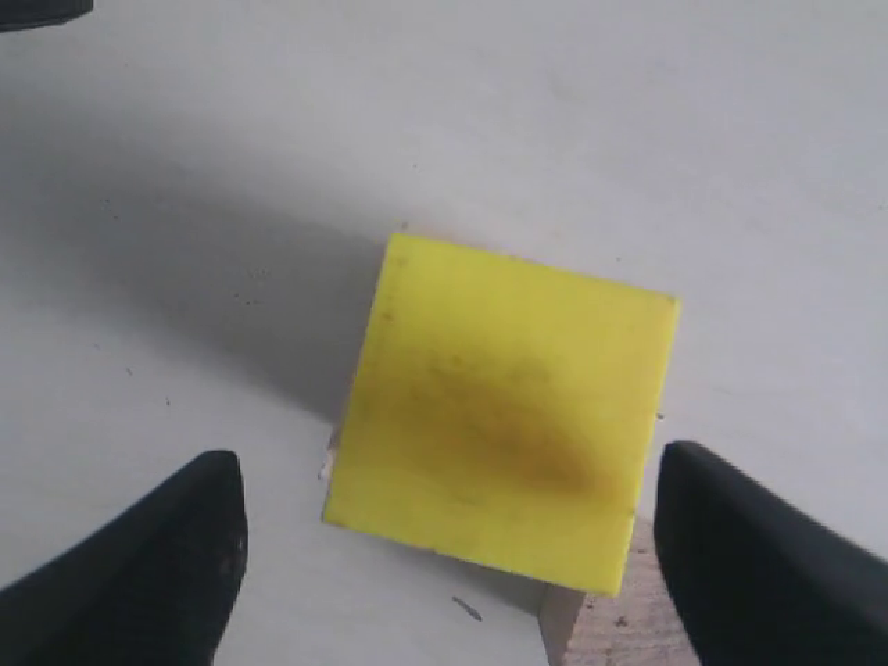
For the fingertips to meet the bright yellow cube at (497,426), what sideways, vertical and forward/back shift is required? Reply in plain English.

Roughly 10 millimetres right, 3 millimetres up and 19 millimetres forward.

